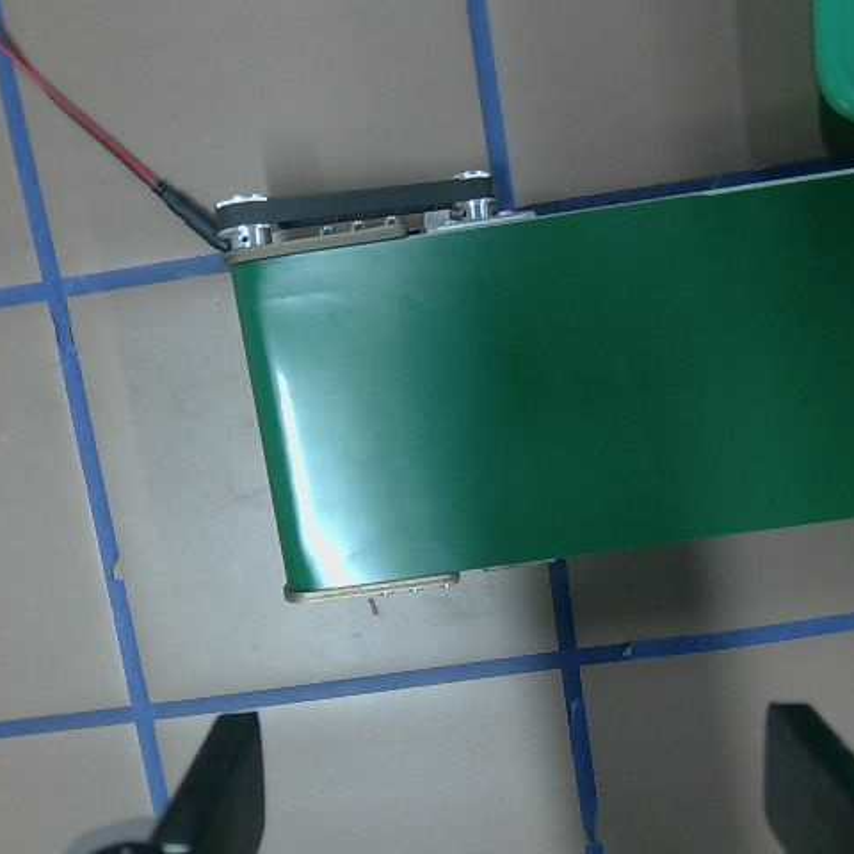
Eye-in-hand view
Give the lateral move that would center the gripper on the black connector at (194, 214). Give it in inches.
Estimate: 5.5 in left.
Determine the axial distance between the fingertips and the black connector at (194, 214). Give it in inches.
Around 10.8 in to go.
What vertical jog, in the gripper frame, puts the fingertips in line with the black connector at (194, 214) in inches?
That's 5.4 in up, gripper frame.
